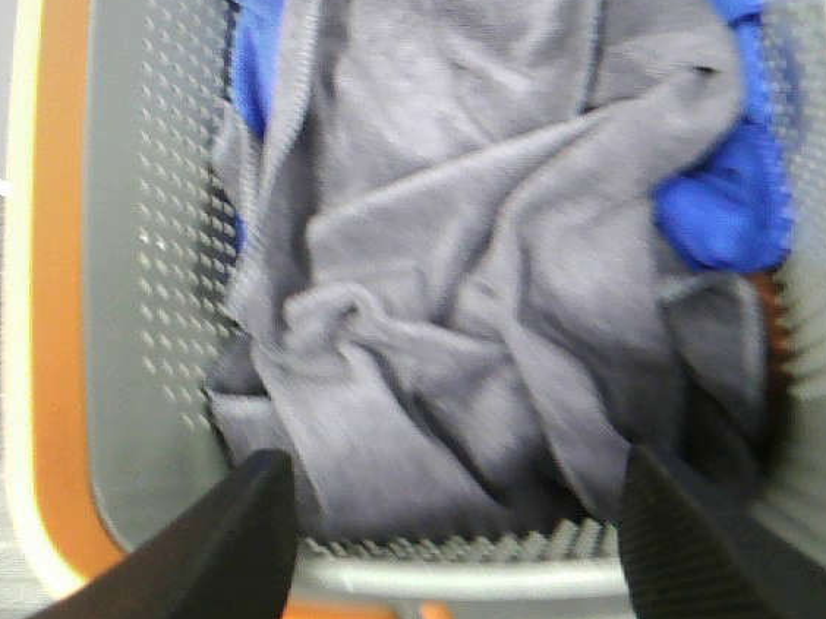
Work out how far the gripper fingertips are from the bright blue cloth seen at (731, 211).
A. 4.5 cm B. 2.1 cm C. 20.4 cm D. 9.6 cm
C
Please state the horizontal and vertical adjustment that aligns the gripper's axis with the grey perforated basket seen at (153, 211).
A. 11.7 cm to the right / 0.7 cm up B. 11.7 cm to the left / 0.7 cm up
B
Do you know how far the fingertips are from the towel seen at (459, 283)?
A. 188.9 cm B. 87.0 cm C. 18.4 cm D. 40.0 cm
C
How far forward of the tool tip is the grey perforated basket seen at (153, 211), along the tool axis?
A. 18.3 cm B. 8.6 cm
A
